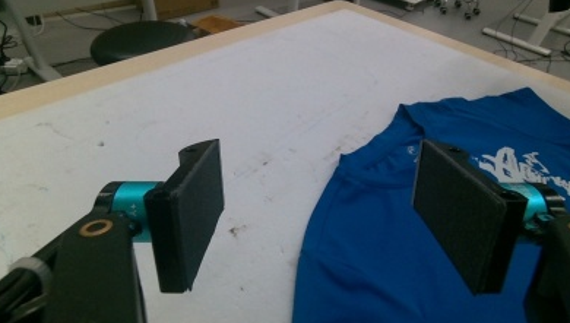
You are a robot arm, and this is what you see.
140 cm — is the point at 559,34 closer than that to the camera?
No.
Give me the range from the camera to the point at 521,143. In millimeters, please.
337 mm.
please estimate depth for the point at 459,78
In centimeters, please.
45.3 cm.
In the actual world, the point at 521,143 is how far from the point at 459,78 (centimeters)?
15.5 cm.
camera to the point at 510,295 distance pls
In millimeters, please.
213 mm.
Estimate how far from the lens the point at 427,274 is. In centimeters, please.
22.0 cm.
